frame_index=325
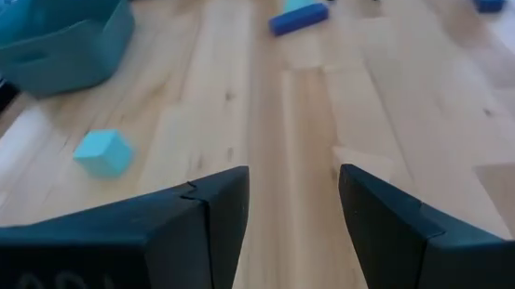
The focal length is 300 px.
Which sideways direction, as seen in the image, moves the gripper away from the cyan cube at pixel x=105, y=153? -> right
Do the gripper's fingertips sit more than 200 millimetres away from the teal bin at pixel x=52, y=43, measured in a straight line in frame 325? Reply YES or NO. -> YES
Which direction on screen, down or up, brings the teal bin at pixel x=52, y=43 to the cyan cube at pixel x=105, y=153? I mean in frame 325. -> down
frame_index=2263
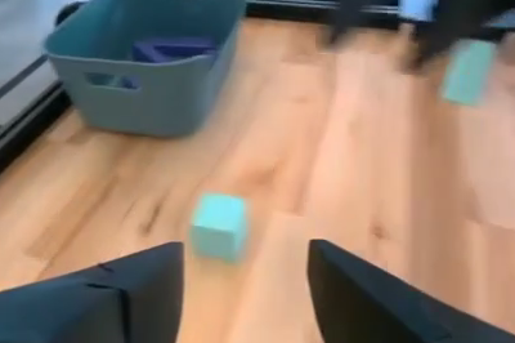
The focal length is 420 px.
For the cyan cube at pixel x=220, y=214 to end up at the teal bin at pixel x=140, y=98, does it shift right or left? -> left
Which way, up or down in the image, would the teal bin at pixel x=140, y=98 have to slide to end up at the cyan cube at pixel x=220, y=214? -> down
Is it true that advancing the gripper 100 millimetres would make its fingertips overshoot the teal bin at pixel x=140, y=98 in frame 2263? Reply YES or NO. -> NO
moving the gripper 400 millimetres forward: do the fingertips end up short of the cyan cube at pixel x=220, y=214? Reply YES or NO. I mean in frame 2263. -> NO
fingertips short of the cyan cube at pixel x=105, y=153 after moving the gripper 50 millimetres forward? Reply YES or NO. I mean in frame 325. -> YES
